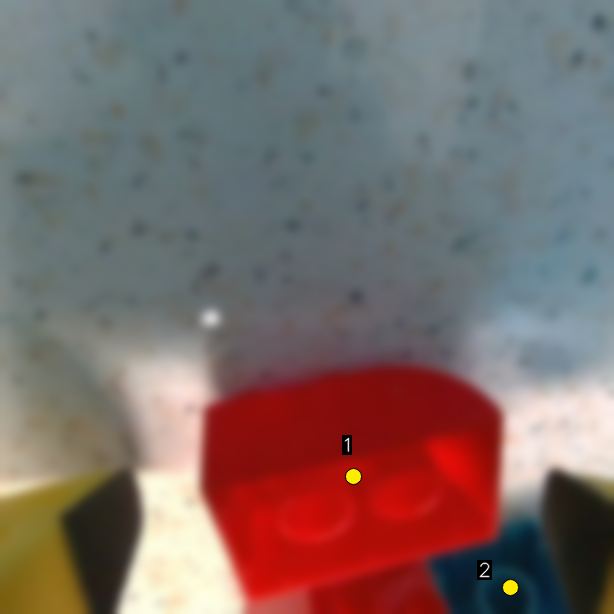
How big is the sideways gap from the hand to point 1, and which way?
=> 0.2 centimeters right
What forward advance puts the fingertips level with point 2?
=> 1.1 centimeters
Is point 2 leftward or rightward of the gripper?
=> right
